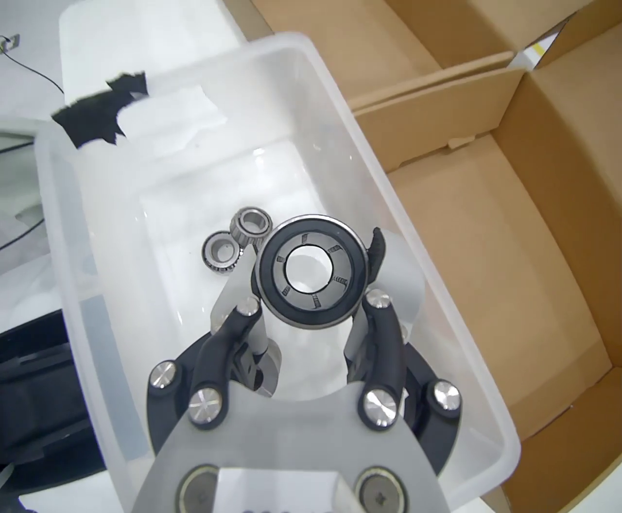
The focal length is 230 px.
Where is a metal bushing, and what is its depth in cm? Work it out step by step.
Location: (251, 223)
Endpoints: (238, 243), (262, 209)
Span in the image = √((262 − 238)² + (243 − 209)²) = 42 px
True span ≈ 3.7 cm
Depth = focal length × true span / span in the image = 230 × 3.7 / 42 = 20.3 cm
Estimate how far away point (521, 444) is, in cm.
18.4
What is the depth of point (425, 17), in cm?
25.3
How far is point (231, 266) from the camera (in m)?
0.20
